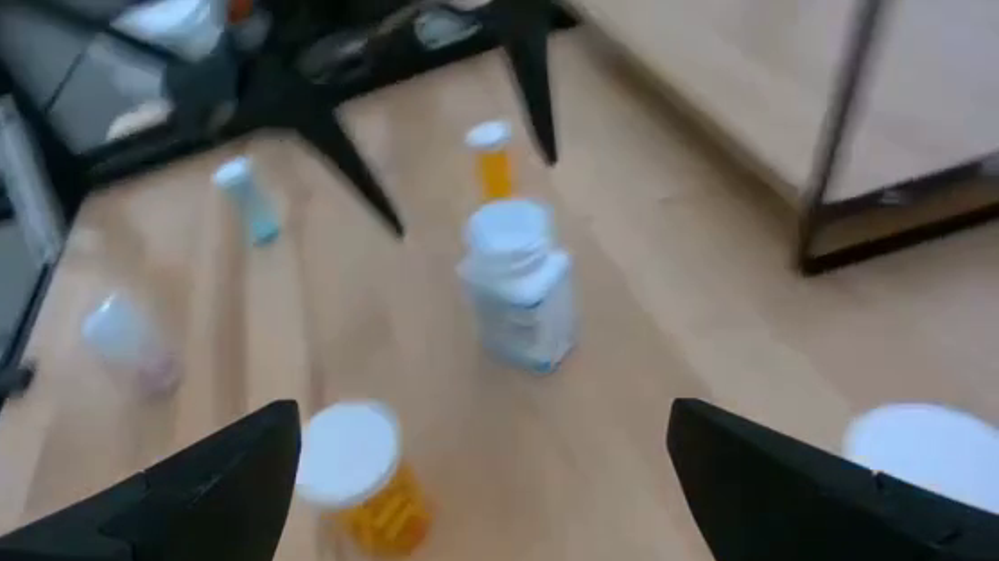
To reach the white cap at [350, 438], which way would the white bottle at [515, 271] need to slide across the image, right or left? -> Left
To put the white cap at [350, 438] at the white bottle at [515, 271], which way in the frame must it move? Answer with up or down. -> Up
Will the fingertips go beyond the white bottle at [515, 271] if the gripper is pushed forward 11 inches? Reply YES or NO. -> YES
